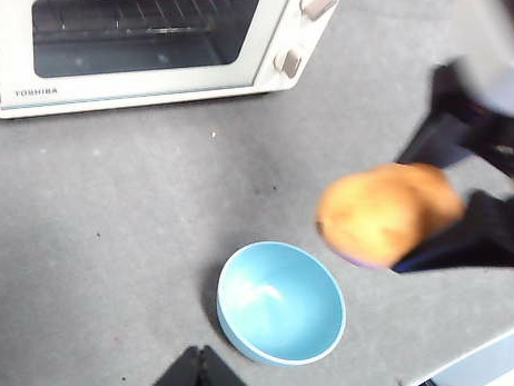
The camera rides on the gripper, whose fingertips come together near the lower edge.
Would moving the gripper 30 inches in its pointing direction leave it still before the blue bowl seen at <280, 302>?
No.
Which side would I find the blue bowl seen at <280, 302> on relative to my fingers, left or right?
Right.
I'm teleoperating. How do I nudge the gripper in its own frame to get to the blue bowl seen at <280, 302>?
Right by 3.2 inches, down by 5.6 inches, forward by 13.8 inches.
